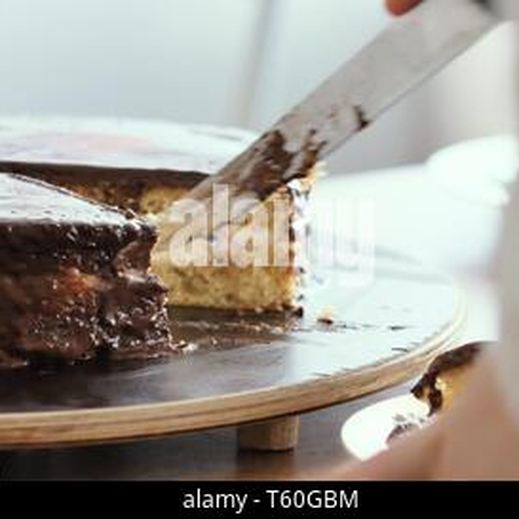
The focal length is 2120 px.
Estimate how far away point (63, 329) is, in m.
0.922
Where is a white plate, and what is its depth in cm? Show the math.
Location: (381, 424)
Opposite edges: (345, 445), (424, 403)
Apparent size = √((424 − 345)² + (445 − 403)²) = 89 px
Physical size ≈ 3.8 cm
Distance from the camera = focal length × physical size / apparent size = 2120 × 3.8 / 89 = 90.5 cm
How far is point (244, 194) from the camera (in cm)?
100.8
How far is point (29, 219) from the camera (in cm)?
91.8
